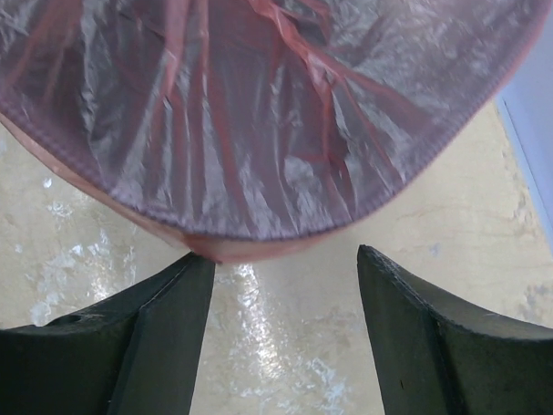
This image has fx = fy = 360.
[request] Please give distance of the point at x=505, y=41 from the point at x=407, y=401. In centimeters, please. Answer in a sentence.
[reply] The Euclidean distance from the point at x=505, y=41 to the point at x=407, y=401 measures 14.6 centimeters.
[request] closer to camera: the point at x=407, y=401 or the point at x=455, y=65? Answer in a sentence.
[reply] In the depth comparison of the point at x=407, y=401 and the point at x=455, y=65, the closer one is the point at x=407, y=401.
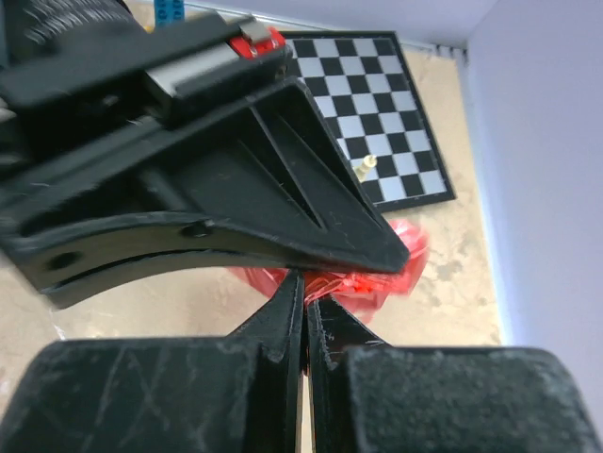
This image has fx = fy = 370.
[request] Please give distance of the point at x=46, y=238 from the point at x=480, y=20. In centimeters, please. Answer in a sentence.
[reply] The Euclidean distance from the point at x=46, y=238 to the point at x=480, y=20 measures 80.9 centimeters.
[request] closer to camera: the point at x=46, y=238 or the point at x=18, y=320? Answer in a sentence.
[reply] In the depth comparison of the point at x=46, y=238 and the point at x=18, y=320, the closer one is the point at x=46, y=238.
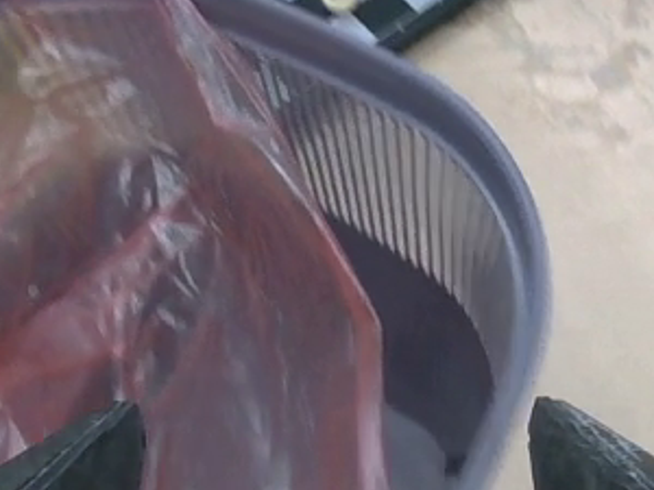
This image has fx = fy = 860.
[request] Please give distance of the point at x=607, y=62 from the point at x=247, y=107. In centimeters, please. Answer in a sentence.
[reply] The Euclidean distance from the point at x=607, y=62 to the point at x=247, y=107 measures 40.7 centimeters.
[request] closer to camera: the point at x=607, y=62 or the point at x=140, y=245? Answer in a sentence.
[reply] In the depth comparison of the point at x=607, y=62 and the point at x=140, y=245, the closer one is the point at x=140, y=245.
